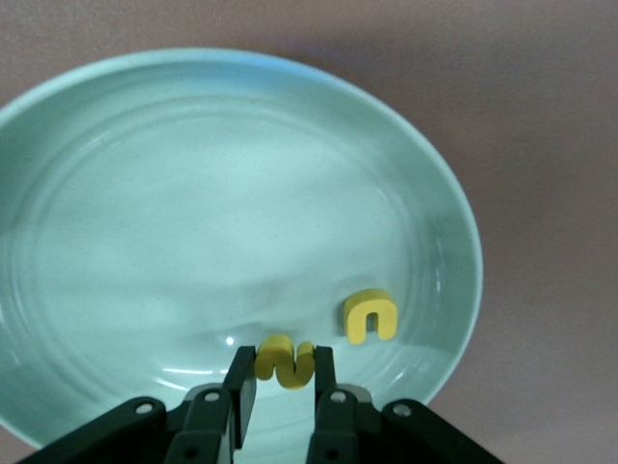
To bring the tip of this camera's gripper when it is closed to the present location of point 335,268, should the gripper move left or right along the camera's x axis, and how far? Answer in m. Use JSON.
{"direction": "right", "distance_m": 0.021}

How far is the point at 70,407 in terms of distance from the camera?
16.6cm

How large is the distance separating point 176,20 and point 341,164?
0.072 m

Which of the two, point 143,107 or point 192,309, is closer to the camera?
point 143,107

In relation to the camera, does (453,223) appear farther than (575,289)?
No

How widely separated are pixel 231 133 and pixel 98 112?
0.041m

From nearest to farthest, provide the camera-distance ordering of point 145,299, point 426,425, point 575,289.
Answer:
point 426,425, point 145,299, point 575,289

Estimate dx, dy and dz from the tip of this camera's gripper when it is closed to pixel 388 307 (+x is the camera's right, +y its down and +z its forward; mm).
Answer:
(45, -27, 1)

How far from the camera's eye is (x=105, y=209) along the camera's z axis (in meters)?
0.137

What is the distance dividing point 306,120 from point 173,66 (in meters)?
0.045

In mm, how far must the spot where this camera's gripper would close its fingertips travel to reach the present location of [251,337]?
22

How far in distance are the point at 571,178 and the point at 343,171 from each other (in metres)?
0.102

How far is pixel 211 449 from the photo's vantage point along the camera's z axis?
0.290ft

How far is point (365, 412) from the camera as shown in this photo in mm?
116

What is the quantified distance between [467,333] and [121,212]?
0.146 m

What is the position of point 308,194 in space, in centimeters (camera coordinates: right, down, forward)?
(-0.1, -1.5, 14.5)

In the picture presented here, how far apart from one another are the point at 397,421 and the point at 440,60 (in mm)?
119

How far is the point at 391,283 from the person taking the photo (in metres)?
0.165

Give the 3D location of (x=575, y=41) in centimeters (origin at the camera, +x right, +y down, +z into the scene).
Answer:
(9.6, -7.0, 13.4)

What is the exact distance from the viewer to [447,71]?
0.134 meters

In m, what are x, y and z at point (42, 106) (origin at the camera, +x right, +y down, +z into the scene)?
(-0.074, -0.035, 0.102)

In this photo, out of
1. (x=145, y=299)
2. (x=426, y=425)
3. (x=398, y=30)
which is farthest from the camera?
(x=145, y=299)

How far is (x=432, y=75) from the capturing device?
13.4 centimetres

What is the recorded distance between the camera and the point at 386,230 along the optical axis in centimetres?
15.3

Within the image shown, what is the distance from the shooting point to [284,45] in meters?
0.124

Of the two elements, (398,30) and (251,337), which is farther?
(251,337)

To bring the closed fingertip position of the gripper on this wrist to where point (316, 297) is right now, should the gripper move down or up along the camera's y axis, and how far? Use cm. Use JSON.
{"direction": "up", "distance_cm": 3.1}
